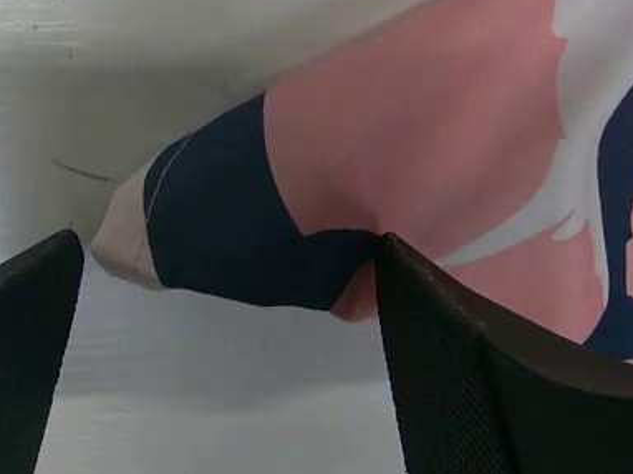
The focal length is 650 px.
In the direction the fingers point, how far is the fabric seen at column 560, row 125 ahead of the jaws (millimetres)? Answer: 16 mm.
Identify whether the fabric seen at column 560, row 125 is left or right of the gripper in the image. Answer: Right.
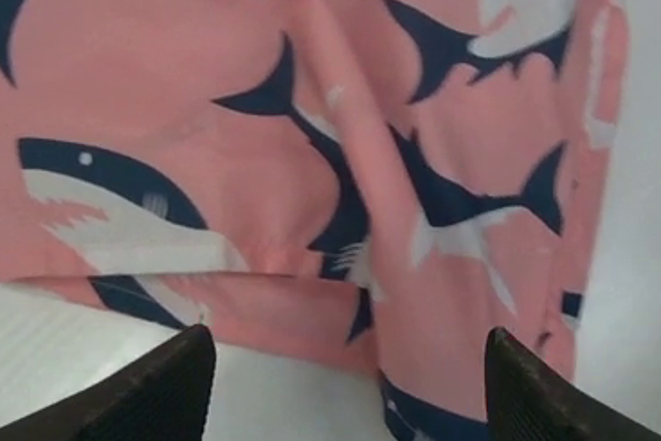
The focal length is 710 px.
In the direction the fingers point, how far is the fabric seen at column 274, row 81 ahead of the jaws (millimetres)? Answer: 152 mm.
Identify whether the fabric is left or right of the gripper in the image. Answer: Left.
